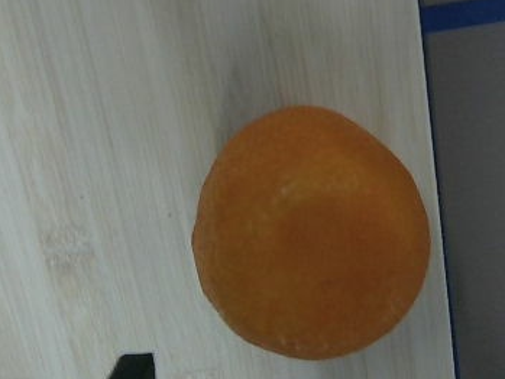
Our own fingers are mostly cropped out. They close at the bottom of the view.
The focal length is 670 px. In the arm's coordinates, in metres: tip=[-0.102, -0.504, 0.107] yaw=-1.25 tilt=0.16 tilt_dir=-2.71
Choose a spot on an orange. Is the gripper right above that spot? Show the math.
Orange: pixel (313, 232)
Where the gripper would land: (345, 312)
Error right in the image ~ -0.008 m
Error up in the image ~ 0.023 m
Image right, in the arm's axes = (cos(yaw), sin(yaw)) = (cos(-1.25), sin(-1.25)) = (0.315, -0.949)
Image up, in the arm's axes = (-sin(yaw), cos(yaw)) = (0.949, 0.315)
Move = error right * image right + error up * image up = -0.008 * (0.315, -0.949) + 0.023 * (0.949, 0.315) = (0.019, 0.015) m
Target = tip + move = (-0.102, -0.504) + (0.019, 0.015) = (-0.083, -0.489) m
Distance to move = sqrt(0.019**2 + 0.015**2) = 0.024 m
Lined up (within 0.02 m)? 0.024 >= 0.02, so no
